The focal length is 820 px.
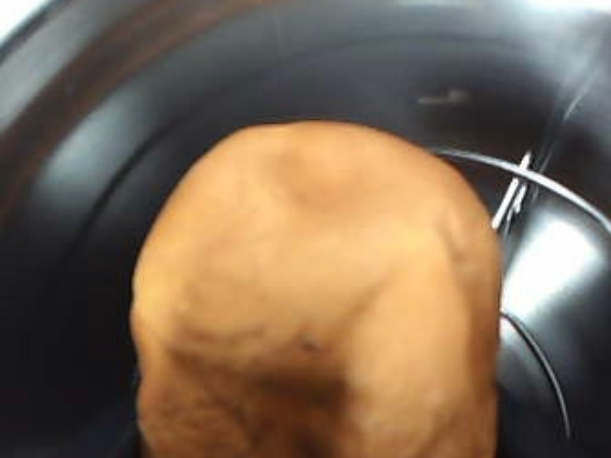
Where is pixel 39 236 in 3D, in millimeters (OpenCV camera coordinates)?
(-40, 1, 125)

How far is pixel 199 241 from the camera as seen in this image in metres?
0.094

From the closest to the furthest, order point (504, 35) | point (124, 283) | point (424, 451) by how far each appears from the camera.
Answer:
point (424, 451) → point (504, 35) → point (124, 283)

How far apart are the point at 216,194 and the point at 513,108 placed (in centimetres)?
5.1

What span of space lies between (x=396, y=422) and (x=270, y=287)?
0.066 ft

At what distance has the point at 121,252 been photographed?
13.4 centimetres

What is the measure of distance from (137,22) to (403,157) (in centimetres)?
4.2

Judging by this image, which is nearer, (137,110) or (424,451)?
(424,451)

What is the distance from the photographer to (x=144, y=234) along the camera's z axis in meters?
0.134

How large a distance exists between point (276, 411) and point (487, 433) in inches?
0.92

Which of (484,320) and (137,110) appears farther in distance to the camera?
(137,110)

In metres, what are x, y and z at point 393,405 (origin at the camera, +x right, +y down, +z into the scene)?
(0.009, 0.019, 0.088)

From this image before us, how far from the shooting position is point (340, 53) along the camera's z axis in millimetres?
122

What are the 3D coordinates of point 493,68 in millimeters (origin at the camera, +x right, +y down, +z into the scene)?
(27, -23, 119)

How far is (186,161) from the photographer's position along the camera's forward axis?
0.130m

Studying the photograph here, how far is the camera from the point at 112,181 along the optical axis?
0.127 meters

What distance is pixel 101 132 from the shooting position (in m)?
0.122

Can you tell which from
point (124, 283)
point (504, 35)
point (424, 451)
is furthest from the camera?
point (124, 283)

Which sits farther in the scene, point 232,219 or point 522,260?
point 522,260

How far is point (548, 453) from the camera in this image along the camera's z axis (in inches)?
3.80

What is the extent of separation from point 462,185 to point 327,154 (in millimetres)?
17

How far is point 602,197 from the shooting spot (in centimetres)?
12.8

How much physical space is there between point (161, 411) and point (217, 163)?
1.19 inches
